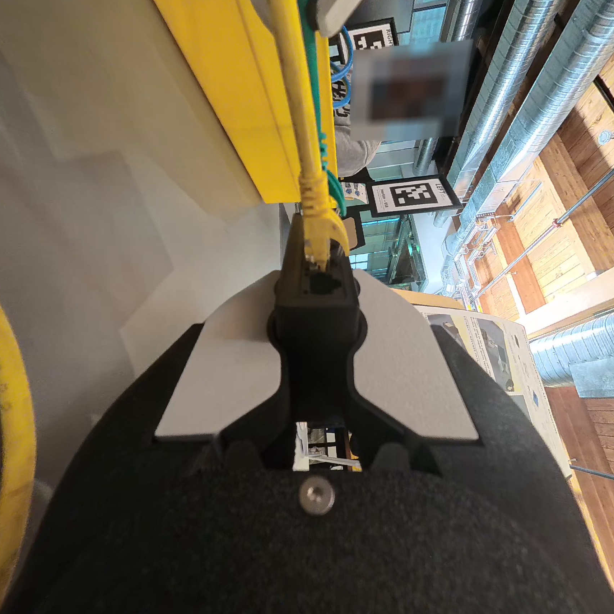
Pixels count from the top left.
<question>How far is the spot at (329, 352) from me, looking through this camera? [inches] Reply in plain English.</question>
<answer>Seen from the camera, the spot at (329, 352) lies at a depth of 3.4 inches.</answer>
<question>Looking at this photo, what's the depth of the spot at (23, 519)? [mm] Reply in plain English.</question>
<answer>From where the picture was taken, the spot at (23, 519) is about 82 millimeters away.</answer>
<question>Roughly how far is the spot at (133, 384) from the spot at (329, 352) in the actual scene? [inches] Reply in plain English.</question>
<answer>Measured point to point, the spot at (133, 384) and the spot at (329, 352) are 2.0 inches apart.</answer>
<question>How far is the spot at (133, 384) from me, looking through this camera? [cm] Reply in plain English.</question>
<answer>The distance from the camera to the spot at (133, 384) is 7.6 centimeters.</answer>
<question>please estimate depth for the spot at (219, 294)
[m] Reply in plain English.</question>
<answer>The z-distance from the camera to the spot at (219, 294) is 0.229 meters.</answer>
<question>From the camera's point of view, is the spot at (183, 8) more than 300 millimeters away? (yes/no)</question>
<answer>No</answer>
